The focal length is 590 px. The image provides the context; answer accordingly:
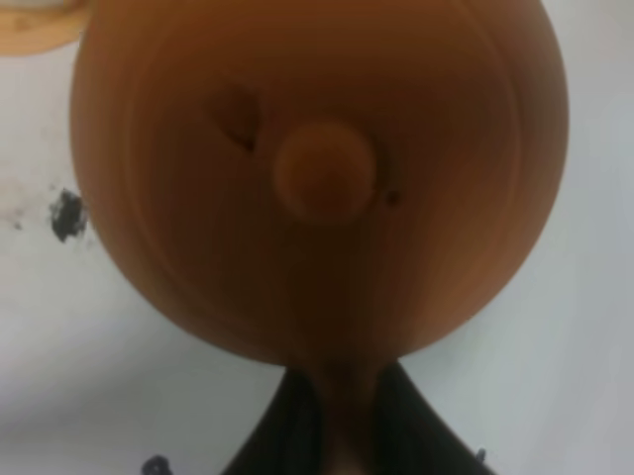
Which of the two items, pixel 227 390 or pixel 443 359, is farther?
pixel 443 359

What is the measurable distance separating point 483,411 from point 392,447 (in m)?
0.204

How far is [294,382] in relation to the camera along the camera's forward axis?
10.5 centimetres

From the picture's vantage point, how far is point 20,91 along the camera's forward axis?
0.449ft

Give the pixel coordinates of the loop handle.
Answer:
(337,435)

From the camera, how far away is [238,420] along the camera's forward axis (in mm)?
191

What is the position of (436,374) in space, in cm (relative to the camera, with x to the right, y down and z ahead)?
(5.1, 5.6, 25.0)

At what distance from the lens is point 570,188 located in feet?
0.956

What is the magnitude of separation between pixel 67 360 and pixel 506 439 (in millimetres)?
219

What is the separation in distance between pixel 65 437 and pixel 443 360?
15.1cm

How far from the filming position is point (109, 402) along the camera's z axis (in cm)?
16.4

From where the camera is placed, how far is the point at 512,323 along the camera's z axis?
28.0 cm

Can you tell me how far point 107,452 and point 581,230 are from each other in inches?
9.63

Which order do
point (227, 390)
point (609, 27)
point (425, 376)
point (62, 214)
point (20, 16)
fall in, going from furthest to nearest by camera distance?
point (609, 27), point (425, 376), point (227, 390), point (62, 214), point (20, 16)

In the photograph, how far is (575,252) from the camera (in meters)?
0.304

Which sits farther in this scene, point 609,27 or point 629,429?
point 629,429

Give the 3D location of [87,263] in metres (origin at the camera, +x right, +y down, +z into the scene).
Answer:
(-0.058, 0.006, 0.153)

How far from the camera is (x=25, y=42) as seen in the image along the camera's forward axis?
0.435ft
